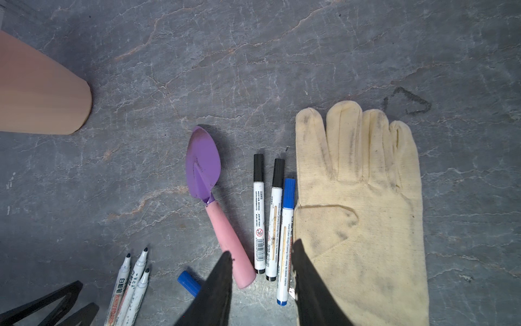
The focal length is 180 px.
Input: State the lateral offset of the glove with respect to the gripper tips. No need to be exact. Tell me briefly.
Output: Probably 108 mm to the right.
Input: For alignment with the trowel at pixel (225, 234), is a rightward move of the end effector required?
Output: No.
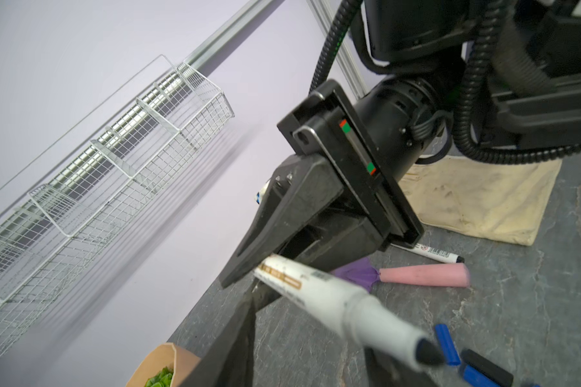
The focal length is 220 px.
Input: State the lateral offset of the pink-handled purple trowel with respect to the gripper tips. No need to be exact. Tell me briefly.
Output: Probably 151 mm to the right.
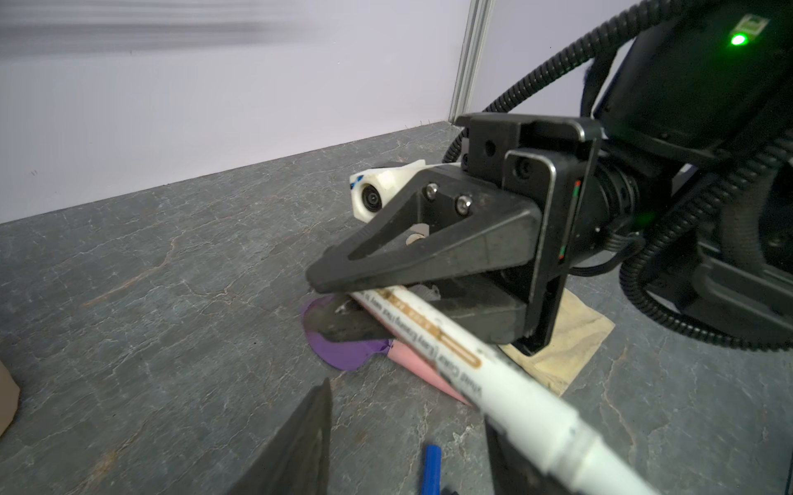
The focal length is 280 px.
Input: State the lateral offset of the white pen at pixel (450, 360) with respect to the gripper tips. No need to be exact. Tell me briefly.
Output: Probably 13 mm to the right.
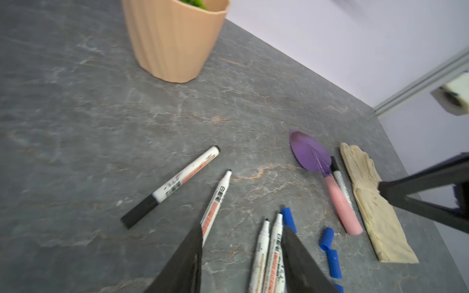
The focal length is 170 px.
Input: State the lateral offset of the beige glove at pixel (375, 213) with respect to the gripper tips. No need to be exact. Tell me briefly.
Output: Probably 300 mm to the right.
